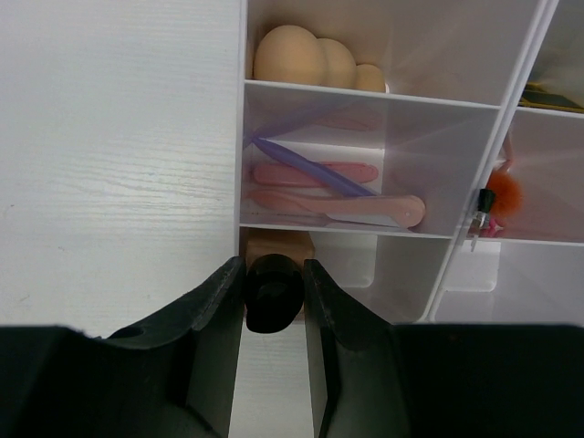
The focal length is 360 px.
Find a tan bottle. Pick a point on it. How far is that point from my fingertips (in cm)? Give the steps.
Where the fingertips would meet: pixel (275, 265), depth ≈ 14.9 cm
Tan bottle: pixel (278, 249), depth ≈ 15.2 cm
Ahead = object depth - fingertip depth = 15.2 - 14.9 = 0.3 cm
Right of the fingertips ≈ 0.1 cm
Down from the fingertips ≈ -0.6 cm
Distance = √(ahead² + right² + down²) = √(0.3² + 0.1² + (-0.6)²) = 0.7 cm
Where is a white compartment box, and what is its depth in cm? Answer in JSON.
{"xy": [383, 99], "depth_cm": 12.6}
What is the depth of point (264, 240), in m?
0.16
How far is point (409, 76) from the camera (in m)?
0.20
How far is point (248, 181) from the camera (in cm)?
22.1
